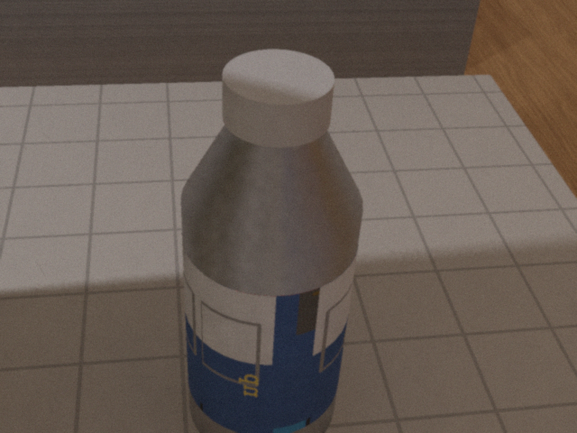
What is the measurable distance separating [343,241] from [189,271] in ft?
0.158

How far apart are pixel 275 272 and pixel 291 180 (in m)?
0.026

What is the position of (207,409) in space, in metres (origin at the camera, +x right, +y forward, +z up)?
(-0.028, 0.267, -0.066)

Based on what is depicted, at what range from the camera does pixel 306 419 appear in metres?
0.266

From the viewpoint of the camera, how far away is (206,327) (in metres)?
0.241

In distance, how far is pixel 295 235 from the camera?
0.213 meters

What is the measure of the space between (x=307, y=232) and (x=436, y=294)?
146 mm

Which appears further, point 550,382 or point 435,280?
point 435,280

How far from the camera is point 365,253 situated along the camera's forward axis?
0.362 meters

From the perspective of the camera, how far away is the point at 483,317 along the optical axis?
33.4cm

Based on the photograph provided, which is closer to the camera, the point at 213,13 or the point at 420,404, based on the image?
the point at 420,404

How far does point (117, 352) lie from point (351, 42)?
12.51 inches

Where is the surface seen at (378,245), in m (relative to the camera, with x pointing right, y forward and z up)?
(0.042, 0.367, -0.014)

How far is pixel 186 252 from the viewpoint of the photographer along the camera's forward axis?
23.4cm

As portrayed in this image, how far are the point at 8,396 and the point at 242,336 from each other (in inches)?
4.32

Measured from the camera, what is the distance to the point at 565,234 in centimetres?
38.1

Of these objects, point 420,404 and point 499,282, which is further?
point 499,282

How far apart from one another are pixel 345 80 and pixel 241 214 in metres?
0.292

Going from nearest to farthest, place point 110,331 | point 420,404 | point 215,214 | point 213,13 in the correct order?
point 215,214 → point 420,404 → point 110,331 → point 213,13

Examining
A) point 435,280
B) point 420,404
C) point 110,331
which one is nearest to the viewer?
point 420,404

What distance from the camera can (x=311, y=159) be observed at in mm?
212

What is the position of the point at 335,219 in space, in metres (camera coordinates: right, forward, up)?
(0.013, 0.219, -0.001)

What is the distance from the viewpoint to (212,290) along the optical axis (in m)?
0.229
